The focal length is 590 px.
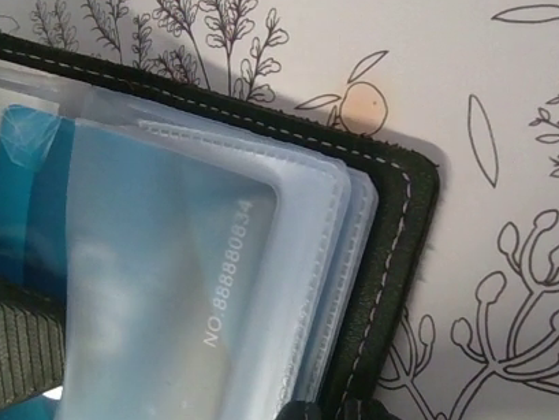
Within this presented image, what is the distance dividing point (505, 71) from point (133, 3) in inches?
3.43

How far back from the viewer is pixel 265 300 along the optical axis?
9.5cm

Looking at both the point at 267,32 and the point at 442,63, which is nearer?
the point at 442,63

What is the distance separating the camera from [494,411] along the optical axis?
3.29 inches

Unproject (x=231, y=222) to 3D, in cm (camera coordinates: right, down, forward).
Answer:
(-0.8, 0.2, 9.7)

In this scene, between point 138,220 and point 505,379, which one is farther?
point 138,220

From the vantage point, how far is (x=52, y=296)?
0.116m

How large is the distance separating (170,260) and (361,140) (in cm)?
3.9

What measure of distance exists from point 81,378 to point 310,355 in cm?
4.9

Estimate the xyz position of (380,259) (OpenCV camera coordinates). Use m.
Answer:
(0.016, 0.008, 0.091)

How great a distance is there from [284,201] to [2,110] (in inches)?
2.60

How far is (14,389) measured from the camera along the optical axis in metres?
0.113

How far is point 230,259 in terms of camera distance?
3.85 inches

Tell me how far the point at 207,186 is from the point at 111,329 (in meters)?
0.035

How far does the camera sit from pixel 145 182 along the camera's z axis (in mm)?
106

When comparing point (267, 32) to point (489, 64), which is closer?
point (489, 64)

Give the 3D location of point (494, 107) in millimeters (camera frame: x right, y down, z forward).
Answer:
(32, -15, 84)

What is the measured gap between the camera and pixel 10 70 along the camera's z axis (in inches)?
5.23

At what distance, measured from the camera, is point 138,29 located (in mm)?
134

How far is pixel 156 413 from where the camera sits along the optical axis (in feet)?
0.355
